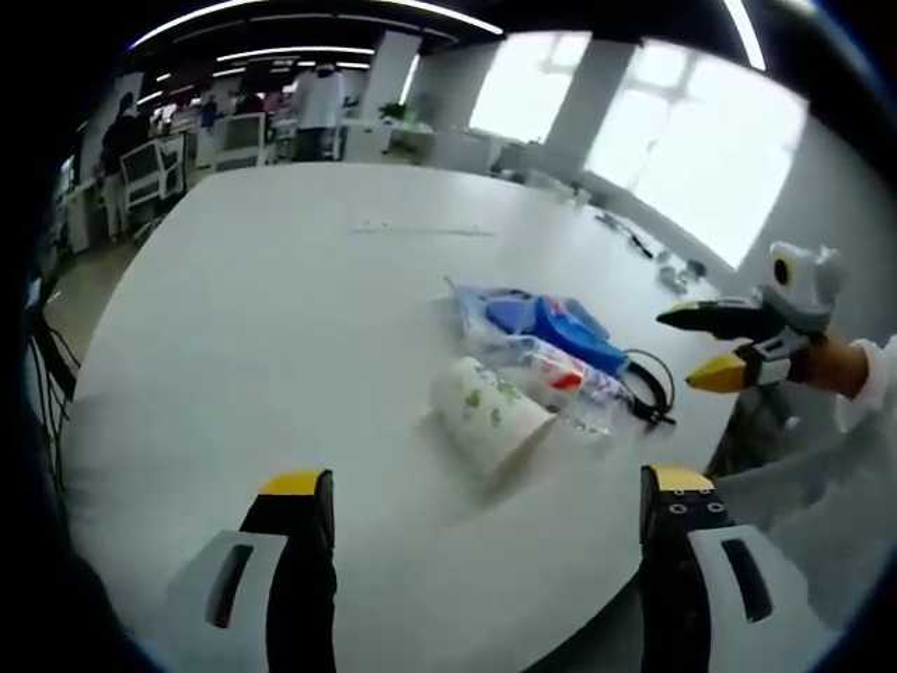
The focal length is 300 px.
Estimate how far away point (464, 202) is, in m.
0.722
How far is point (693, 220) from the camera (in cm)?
179.3
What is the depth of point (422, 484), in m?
0.197
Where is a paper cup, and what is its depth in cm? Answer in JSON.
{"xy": [491, 419], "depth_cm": 19.2}
